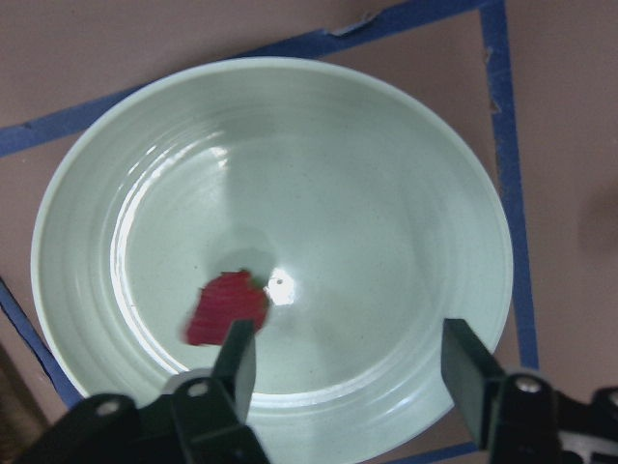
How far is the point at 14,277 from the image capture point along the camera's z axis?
0.204 metres

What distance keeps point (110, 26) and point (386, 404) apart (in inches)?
8.18

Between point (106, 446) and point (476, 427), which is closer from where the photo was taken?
point (106, 446)

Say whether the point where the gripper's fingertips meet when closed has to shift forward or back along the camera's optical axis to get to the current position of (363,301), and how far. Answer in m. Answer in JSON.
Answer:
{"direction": "forward", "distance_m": 0.055}

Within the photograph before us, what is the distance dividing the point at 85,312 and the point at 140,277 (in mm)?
27

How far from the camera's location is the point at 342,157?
0.183 metres

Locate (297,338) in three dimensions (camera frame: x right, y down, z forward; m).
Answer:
(-0.009, 0.053, 0.220)

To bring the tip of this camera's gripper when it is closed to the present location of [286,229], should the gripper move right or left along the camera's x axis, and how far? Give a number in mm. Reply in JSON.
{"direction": "left", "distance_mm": 25}

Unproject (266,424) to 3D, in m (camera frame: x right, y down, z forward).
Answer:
(-0.026, 0.101, 0.233)

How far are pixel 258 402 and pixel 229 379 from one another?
13.0 cm

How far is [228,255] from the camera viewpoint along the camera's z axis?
201 mm

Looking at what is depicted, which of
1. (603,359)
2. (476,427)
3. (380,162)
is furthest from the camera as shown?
(603,359)

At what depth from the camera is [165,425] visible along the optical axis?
0.101 metres

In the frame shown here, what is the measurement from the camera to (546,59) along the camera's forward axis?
0.178 m

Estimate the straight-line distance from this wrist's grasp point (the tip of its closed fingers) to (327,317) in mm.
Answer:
58

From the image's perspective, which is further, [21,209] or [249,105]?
[21,209]

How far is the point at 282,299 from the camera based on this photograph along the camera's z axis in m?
0.211

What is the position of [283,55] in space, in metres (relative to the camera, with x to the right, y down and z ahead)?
(-0.013, -0.067, 0.172)

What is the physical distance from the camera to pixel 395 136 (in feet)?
0.571

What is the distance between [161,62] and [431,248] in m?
0.135

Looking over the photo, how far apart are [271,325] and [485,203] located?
0.111 m

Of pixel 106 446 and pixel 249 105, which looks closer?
pixel 106 446

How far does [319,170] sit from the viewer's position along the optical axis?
18.7cm

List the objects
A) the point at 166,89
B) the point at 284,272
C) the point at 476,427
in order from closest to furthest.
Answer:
the point at 476,427
the point at 166,89
the point at 284,272

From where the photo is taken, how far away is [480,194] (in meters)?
0.176

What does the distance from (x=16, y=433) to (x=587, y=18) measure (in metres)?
0.335

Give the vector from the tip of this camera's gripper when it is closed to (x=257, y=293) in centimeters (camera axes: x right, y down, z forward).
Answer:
(-3.8, -1.0, 4.6)
